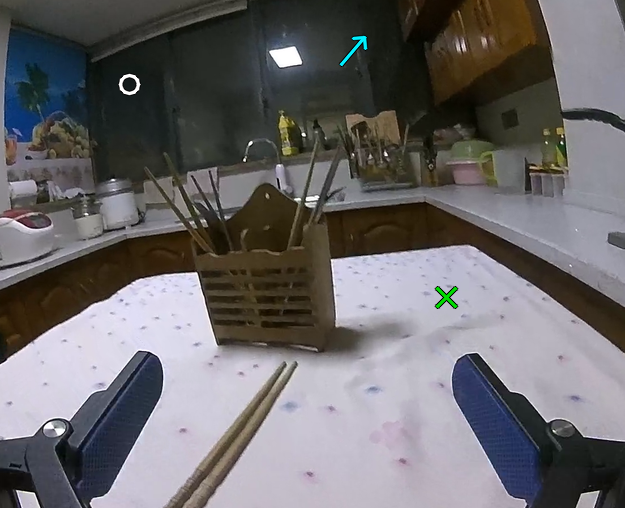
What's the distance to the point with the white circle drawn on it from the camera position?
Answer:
roughly 2.106m
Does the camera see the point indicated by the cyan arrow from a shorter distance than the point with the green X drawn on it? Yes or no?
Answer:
no
